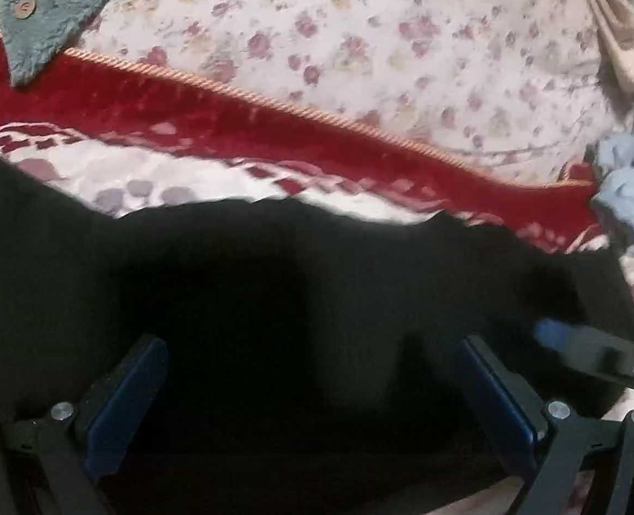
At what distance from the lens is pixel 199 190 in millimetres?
236

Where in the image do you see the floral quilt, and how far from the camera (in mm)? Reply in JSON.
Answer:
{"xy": [369, 8], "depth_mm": 321}

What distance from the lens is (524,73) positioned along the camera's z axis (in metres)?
0.437

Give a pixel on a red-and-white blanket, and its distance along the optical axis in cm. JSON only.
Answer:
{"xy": [205, 112], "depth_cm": 31.1}

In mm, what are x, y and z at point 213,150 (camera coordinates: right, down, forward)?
(-98, -101, 297)

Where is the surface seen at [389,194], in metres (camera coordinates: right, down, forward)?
(0.077, -0.066, 0.344)

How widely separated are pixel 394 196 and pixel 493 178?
0.760ft

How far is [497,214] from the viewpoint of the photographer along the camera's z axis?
1.440 feet

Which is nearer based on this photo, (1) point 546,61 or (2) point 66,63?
(2) point 66,63

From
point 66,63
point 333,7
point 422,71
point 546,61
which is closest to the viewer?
point 66,63

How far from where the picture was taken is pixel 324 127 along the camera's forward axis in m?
0.359

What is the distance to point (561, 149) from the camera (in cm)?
48.7

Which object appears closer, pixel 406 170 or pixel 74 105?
pixel 74 105

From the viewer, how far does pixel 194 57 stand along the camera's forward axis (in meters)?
0.291

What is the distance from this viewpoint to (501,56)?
40.5cm

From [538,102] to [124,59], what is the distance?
0.634 metres

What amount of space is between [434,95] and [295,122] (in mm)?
193

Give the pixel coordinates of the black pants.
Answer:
(260, 265)

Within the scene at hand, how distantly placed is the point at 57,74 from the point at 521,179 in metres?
0.675

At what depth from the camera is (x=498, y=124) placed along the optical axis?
1.412ft
